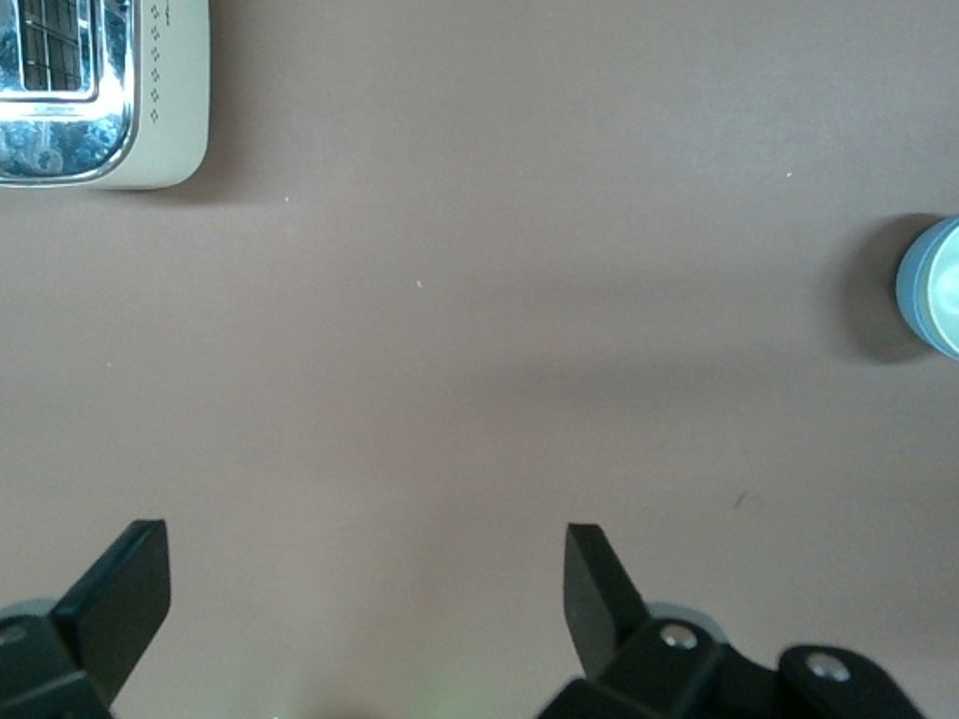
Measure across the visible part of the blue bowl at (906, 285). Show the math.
Real size ~ 9.6 cm
Opposite edges: (926, 230), (926, 344)
Size in pixels = 344 - 230 = 114 px
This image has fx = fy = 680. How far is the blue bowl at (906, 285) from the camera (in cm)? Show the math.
Depth = focal length * real size / size in pixels = 680 * 9.6 / 114 = 57.3 cm
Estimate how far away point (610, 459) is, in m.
0.63
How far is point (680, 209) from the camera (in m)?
0.60
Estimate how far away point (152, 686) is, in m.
0.67
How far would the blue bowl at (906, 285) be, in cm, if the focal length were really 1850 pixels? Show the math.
Depth = focal length * real size / size in pixels = 1850 * 9.6 / 114 = 155.8 cm
